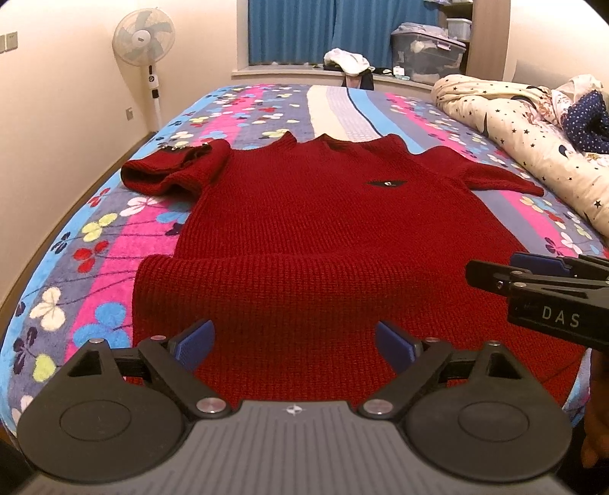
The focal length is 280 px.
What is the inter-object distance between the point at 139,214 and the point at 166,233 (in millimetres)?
81

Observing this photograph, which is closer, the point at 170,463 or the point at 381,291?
the point at 170,463

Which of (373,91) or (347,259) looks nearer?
(347,259)

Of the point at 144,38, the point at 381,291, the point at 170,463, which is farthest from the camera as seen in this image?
the point at 144,38

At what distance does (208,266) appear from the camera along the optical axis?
226mm

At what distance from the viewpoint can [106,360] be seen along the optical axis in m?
0.071

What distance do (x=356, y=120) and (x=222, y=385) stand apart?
882mm

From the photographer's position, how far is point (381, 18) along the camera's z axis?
1.865 m

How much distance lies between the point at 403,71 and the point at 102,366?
2.593 meters

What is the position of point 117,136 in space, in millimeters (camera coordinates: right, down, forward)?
(-1219, -799, 1524)

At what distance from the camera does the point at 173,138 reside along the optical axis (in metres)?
0.672

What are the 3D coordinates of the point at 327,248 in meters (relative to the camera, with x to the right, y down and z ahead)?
(0.036, -0.007, 0.326)

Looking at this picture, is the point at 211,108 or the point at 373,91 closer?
the point at 211,108

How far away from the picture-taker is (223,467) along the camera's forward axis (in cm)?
4.1

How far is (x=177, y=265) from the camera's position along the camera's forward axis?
0.219 m

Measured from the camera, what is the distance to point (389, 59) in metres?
2.119

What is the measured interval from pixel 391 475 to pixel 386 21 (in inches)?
117.87

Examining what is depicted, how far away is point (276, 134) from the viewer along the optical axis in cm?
68.8

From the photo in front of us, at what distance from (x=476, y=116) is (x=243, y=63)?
1.892m

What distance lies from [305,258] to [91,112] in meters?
1.770

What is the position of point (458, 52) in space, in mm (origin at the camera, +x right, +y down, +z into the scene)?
(1329, -1657, 1597)

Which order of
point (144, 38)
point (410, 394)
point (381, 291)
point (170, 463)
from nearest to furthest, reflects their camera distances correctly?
point (170, 463) → point (410, 394) → point (381, 291) → point (144, 38)

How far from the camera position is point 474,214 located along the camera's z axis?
394mm
